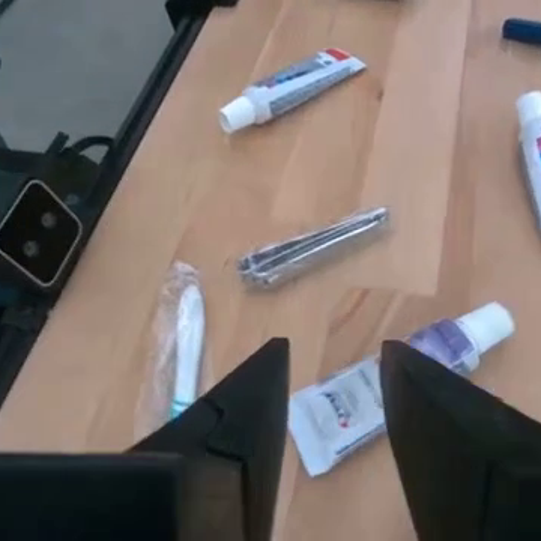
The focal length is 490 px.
- For a straight-on approach to the handle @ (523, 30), what lateral and vertical repositioning does the gripper need first?
- right: 12.8 centimeters; up: 9.1 centimeters
- Horizontal alignment with the toothbrush requires moving which way, left or right?
- left
- If the gripper moves 9 centimeters in the direction it points, is it still short of the soft white toothpaste tube @ (283, 90), or not? True or false?
- true
- To aim at the soft white toothpaste tube @ (283, 90), where should the TCP go, across and up or down?
- left: 2.1 centimeters; up: 5.5 centimeters
- Approach-axis distance from fingertips to the toothbrush, please.
- roughly 11.7 centimeters
- Tell me the along-axis distance from the gripper's tips to the handle.
- roughly 24.0 centimeters
